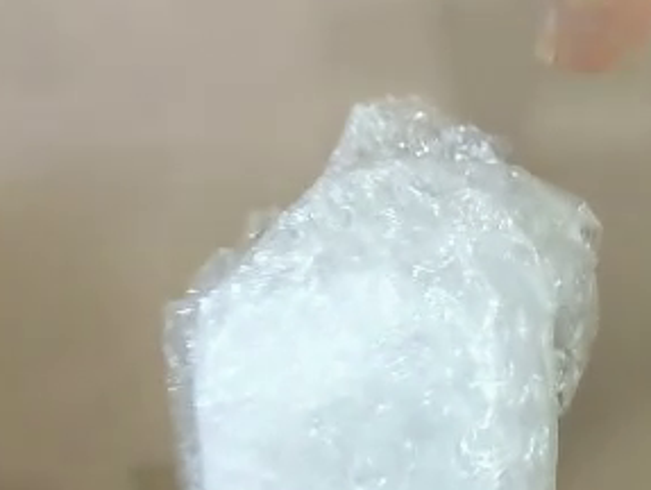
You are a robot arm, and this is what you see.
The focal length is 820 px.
Q: Quick one: the wrapped clock at <382, 427> or pixel <620, 298>, which is farther out from the camera?
A: pixel <620, 298>
Q: What's the depth to pixel <157, 364> in centimetres?
A: 20.1
Q: From this vantage point, how far off is pixel <5, 273> in centimetres?
A: 20.7
Q: What is the Euclidean distance between the wrapped clock at <382, 427> and pixel <5, 273> in centimetres?
A: 13.5
